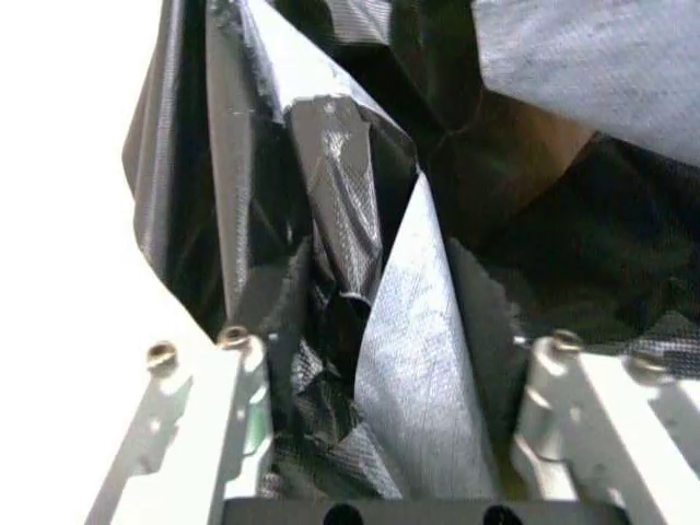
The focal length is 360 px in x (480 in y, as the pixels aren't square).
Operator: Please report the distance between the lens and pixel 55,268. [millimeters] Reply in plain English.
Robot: The camera sees pixel 55,268 at a depth of 212 mm.
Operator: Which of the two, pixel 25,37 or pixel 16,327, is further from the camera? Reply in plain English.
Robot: Comparing pixel 25,37 with pixel 16,327, the object at greater depth is pixel 16,327.
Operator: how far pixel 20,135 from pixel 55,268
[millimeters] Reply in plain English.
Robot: distance from pixel 20,135 to pixel 55,268 is roughly 61 mm
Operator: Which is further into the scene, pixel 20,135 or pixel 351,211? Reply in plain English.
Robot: Of pixel 20,135 and pixel 351,211, the one farther from the camera is pixel 20,135.
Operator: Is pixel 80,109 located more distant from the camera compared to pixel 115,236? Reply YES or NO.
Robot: NO
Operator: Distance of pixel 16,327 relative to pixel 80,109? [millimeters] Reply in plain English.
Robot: The estimated distance from pixel 16,327 to pixel 80,109 is 109 mm.
